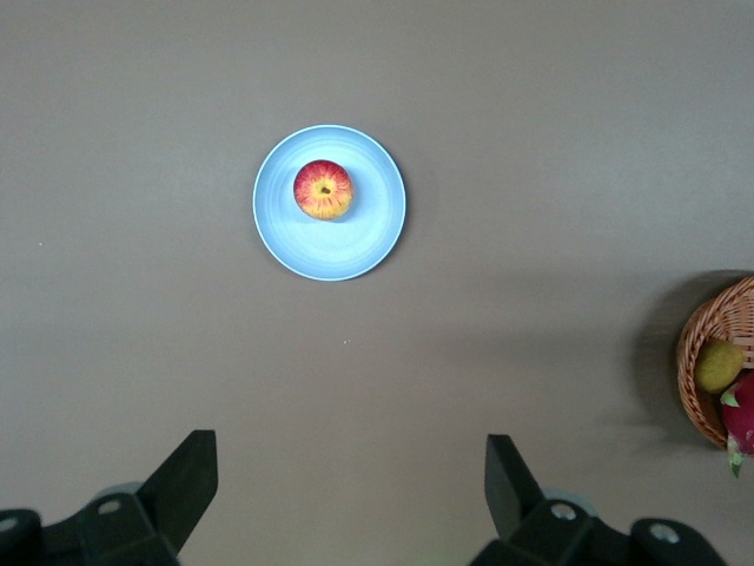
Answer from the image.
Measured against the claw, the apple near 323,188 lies left.
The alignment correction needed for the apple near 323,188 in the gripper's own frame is 6 centimeters left and 15 centimeters up.
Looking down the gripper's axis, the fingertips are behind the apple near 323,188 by 40 centimeters.
